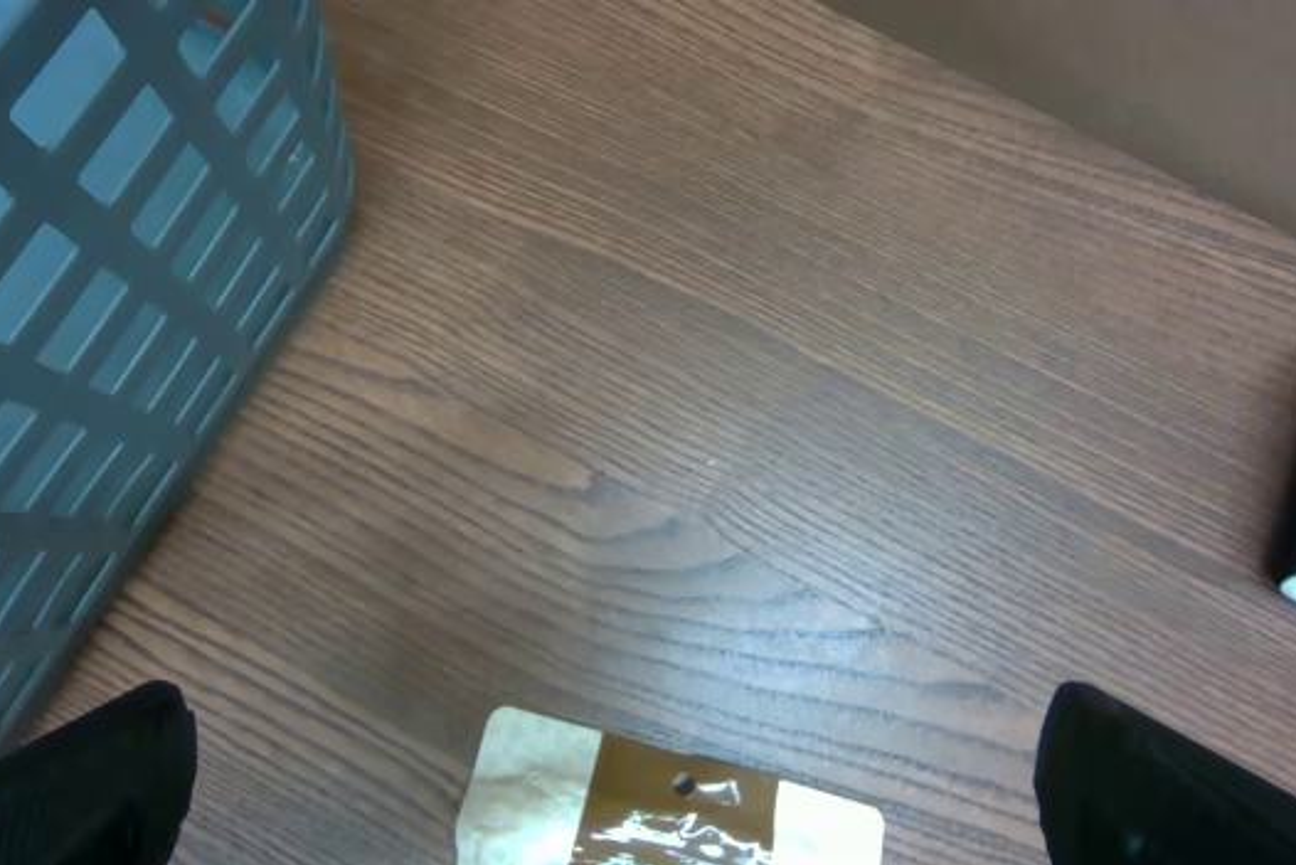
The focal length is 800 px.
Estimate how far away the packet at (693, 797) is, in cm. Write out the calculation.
Real size ~ 14.0 cm
Edge pixels: (466, 797), (836, 797)
Size in the image = 836 - 466 = 370 px
Depth = focal length * real size / size in the image = 800 * 14.0 / 370 = 30.3 cm
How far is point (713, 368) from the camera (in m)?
0.341
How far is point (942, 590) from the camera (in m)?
0.327
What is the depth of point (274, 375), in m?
0.330
